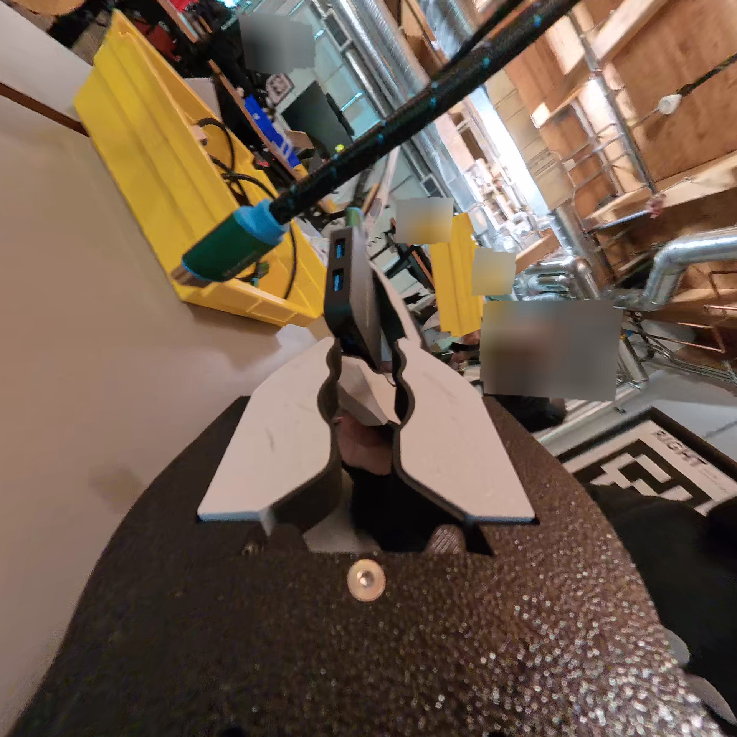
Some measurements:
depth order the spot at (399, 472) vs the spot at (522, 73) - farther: the spot at (522, 73)
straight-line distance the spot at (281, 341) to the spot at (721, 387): 4406mm
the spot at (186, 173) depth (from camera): 282mm
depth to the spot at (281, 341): 442mm
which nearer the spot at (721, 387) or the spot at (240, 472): the spot at (240, 472)
